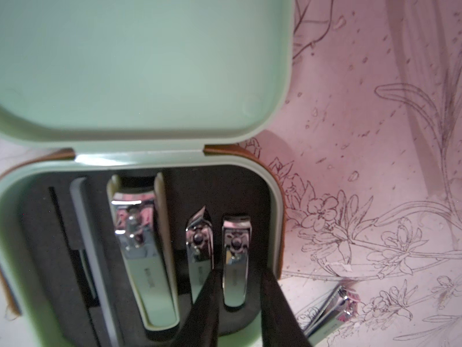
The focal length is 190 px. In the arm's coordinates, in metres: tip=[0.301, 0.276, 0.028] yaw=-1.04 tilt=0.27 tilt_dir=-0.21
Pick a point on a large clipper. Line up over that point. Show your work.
Large clipper: at (145, 255)
Going straight down, the gripper lands at: (242, 280)
Offset right in the image ≈ -0.040 m
Offset up in the image ≈ 0.023 m
Image right, in the arm's axes = (cos(yaw), sin(yaw)) = (cos(-1.04), sin(-1.04)) = (0.506, -0.862)
Image up, in the arm's axes = (-sin(yaw), cos(yaw)) = (0.862, 0.506)
Move = offset right × image right + offset up × image up = -0.040 × (0.506, -0.862) + 0.023 × (0.862, 0.506) = (0.000, 0.046) m
Goal = tip + move = (0.301, 0.276) + (0.000, 0.046) = (0.301, 0.322) m
Length of the move = √(0.000² + 0.046²) = 0.046 m
Lined up before moving (within 0.02 m)? 0.046 ≥ 0.02, so no
